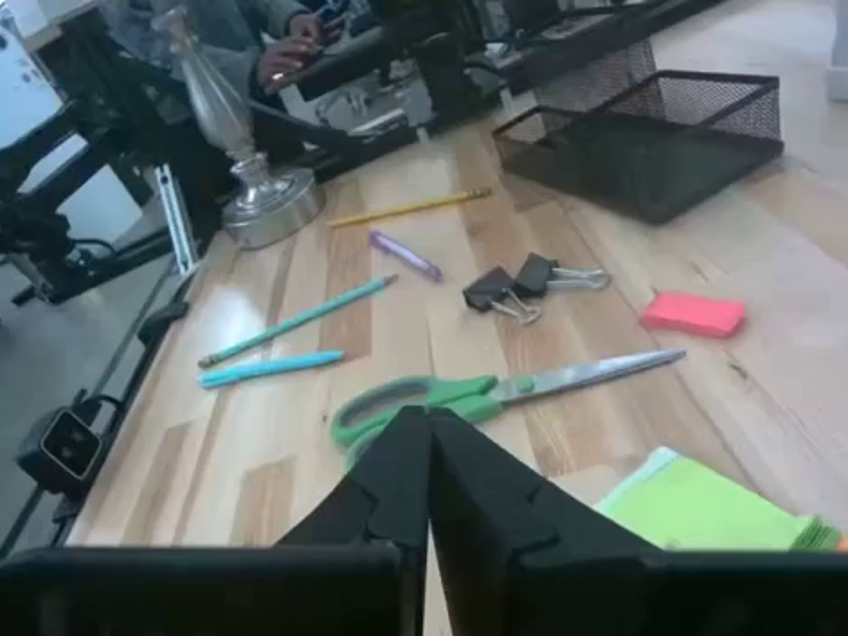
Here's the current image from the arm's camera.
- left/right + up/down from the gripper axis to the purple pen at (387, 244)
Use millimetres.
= right by 6; down by 58
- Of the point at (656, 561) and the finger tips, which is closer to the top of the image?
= the finger tips
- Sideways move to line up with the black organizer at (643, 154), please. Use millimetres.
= right by 188
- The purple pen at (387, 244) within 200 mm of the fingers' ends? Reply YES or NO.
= NO
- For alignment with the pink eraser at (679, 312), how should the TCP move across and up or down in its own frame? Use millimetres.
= right by 155; down by 46
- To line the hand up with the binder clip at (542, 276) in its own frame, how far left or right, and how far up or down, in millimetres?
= right by 103; down by 47
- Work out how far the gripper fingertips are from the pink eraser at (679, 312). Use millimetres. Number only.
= 256
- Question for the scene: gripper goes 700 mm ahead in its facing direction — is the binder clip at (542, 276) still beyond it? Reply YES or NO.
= NO
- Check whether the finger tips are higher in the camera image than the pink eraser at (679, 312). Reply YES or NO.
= NO
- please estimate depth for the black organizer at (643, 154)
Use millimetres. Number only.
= 422
